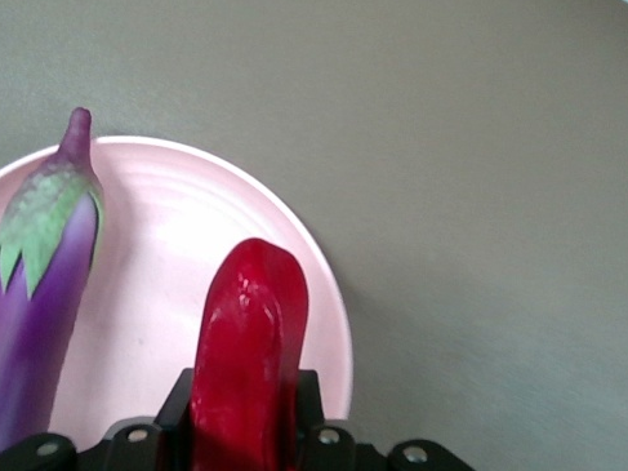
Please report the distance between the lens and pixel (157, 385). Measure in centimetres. 22.8 cm
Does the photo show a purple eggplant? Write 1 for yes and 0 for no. 1
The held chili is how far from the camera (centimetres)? 12.3 cm
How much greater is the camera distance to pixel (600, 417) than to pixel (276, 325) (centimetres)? 13.0 cm
